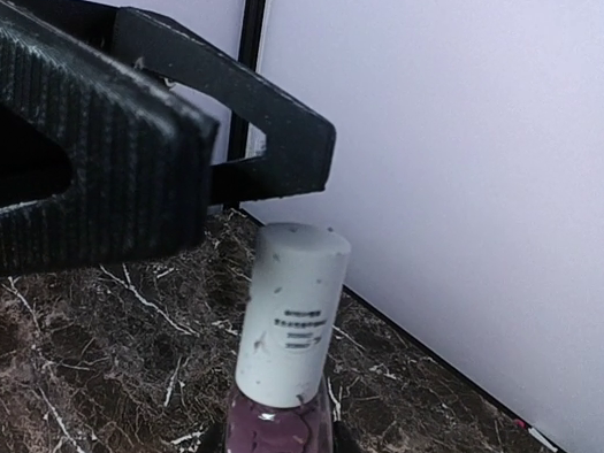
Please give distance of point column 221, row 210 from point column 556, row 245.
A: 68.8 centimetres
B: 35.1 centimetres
A
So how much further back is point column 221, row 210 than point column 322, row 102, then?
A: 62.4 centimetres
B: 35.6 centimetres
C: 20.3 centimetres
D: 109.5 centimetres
C
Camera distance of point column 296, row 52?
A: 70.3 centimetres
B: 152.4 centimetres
A
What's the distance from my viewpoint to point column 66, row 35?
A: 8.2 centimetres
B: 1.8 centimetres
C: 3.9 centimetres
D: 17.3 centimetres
C
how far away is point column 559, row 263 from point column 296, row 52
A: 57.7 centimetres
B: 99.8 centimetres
A
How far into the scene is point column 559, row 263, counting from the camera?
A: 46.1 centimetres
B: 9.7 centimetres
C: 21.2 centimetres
A
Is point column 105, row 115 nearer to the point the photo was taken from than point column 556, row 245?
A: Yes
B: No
A
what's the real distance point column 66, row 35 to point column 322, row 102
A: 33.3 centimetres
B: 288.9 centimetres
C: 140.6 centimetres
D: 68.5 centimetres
D
